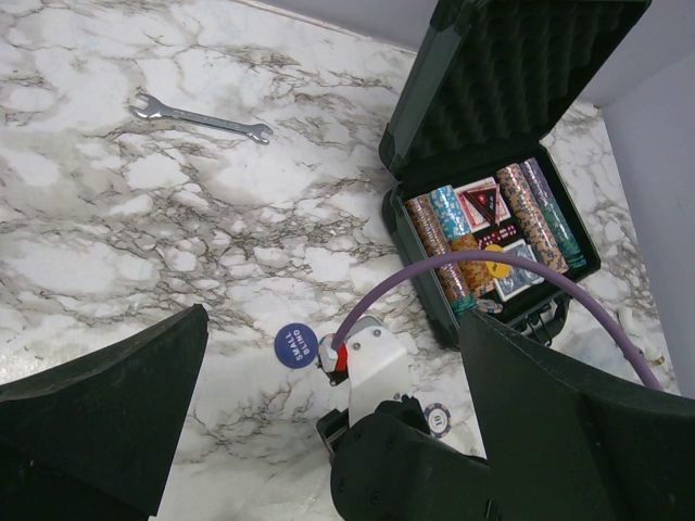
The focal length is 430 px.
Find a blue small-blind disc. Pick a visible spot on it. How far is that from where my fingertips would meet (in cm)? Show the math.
Where the fingertips would meet: pixel (332, 319), depth ≈ 14.9 cm
Blue small-blind disc: pixel (295, 341), depth ≈ 45.3 cm
Forward = object depth - fingertip depth = 45.3 - 14.9 = 30.4 cm
Right of the fingertips ≈ -5.2 cm
Down from the fingertips ≈ 6.2 cm
Total distance = √(forward² + right² + down²) = √(30.4² + (-5.2)² + 6.2²) = 31.5 cm
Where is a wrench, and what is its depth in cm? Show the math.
Pixel: (155, 111)
Edge pixels: (146, 107), (262, 136)
Apparent span = √((262 - 146)² + (136 - 107)²) = 120 px
Real span ≈ 12.6 cm
Depth = focal length × real span / apparent span = 430 × 12.6 / 120 = 45.1 cm
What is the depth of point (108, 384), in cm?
9.0
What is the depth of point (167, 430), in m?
0.12
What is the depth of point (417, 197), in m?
0.53
